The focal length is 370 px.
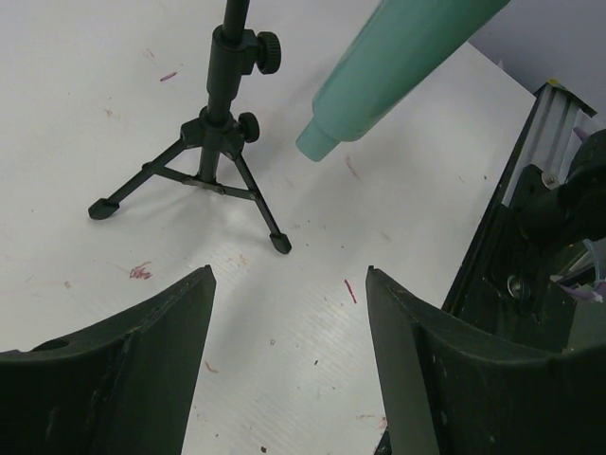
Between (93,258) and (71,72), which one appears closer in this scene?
(93,258)

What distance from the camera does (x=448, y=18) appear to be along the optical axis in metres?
0.118

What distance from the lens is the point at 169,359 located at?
0.103 m

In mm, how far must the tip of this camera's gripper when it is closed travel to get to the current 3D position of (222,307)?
167

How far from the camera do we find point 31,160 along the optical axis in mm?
295

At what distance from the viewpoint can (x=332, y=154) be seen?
15.61 inches

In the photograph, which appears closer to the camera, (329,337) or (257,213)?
(329,337)

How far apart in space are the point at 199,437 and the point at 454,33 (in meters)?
0.280

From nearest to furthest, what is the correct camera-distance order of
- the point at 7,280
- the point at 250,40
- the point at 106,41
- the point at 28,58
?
the point at 250,40, the point at 7,280, the point at 28,58, the point at 106,41

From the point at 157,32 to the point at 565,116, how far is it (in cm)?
59.3

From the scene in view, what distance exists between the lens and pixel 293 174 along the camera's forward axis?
1.213 ft

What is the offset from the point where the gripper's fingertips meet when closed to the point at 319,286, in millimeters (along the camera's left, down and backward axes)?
(-19, 30, -183)

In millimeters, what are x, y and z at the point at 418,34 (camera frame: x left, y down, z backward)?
(-39, -67, -125)

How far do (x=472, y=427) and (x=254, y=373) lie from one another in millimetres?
249

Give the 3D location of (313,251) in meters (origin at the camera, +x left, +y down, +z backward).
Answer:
(-0.008, 0.018, -0.345)

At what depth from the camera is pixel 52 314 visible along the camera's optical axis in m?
0.259

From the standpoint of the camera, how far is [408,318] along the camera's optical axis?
9.3cm

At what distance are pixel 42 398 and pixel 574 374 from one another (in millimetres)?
70

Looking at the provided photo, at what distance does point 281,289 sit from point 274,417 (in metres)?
0.100

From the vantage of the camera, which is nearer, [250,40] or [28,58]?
[250,40]

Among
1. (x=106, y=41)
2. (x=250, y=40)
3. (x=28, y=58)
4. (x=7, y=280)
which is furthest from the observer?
(x=106, y=41)

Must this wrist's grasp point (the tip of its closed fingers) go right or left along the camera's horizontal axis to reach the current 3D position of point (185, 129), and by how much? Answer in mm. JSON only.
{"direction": "left", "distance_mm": 74}

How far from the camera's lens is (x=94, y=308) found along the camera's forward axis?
0.883 feet

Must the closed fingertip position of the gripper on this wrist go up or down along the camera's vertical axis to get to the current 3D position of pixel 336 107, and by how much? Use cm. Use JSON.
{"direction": "up", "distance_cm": 7.4}

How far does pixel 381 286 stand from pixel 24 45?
0.395 metres

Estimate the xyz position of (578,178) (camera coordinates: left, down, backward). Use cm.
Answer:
(-25.6, -5.0, -34.4)

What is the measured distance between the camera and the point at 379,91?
0.487ft
